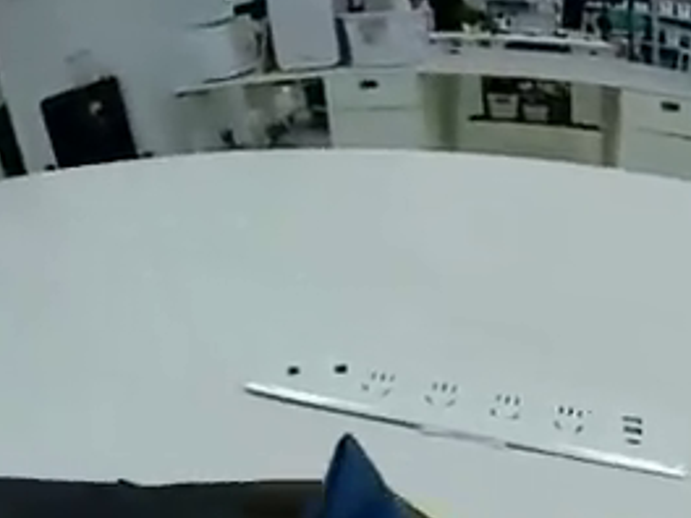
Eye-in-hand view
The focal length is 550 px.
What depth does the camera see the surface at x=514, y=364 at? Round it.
~37 centimeters
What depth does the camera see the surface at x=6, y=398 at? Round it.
~38 centimeters
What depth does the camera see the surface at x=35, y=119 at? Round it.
~266 centimeters
